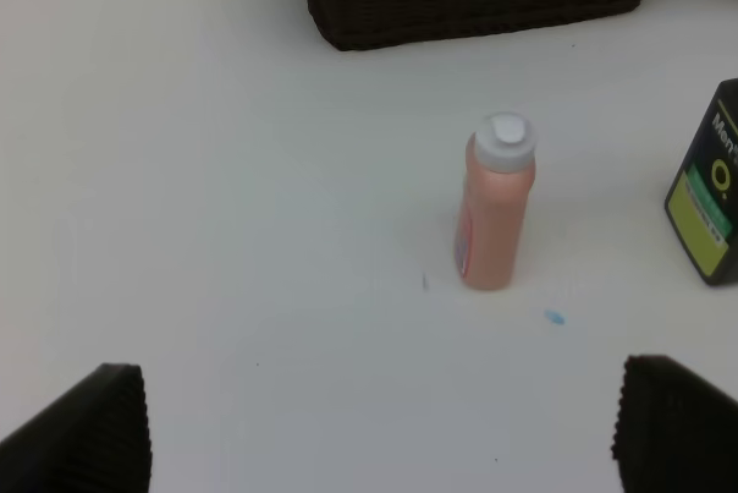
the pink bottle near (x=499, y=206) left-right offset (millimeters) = 65 right
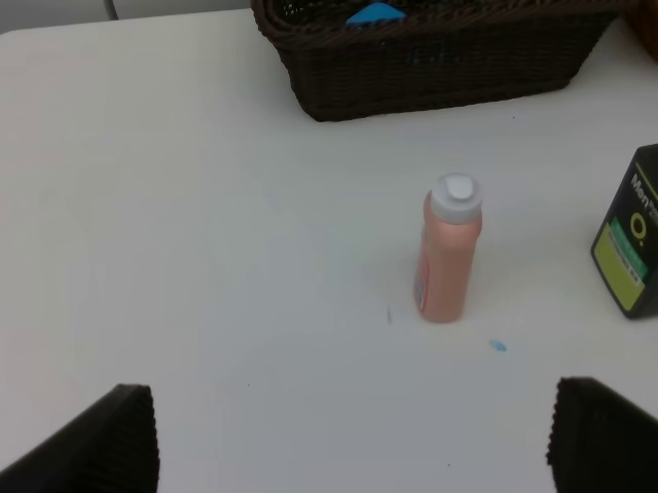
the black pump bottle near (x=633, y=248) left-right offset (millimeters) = 182 right
